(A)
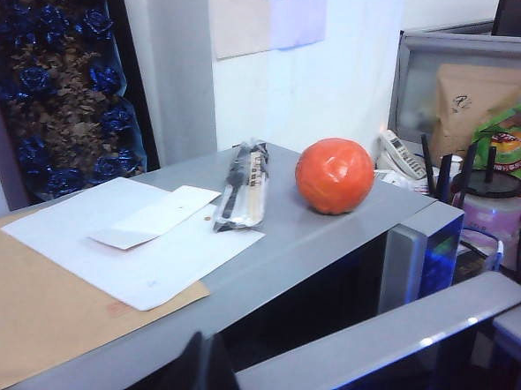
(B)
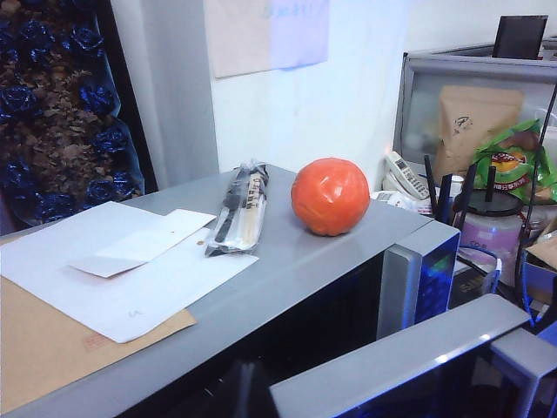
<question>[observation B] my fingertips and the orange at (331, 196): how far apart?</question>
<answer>Approximately 0.266 metres.</answer>
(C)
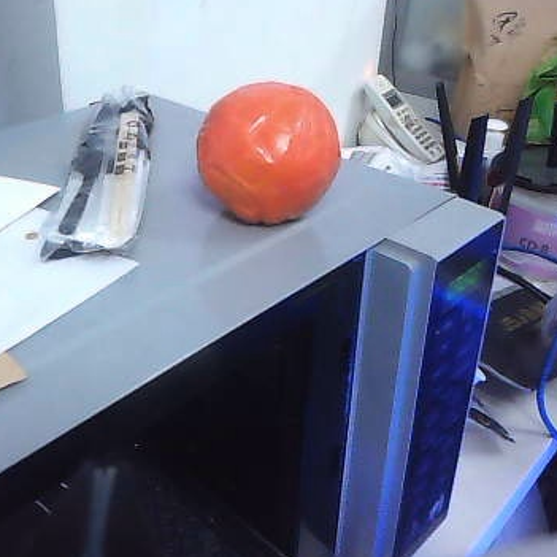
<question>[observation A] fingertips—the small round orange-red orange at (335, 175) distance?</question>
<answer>Approximately 0.290 metres.</answer>
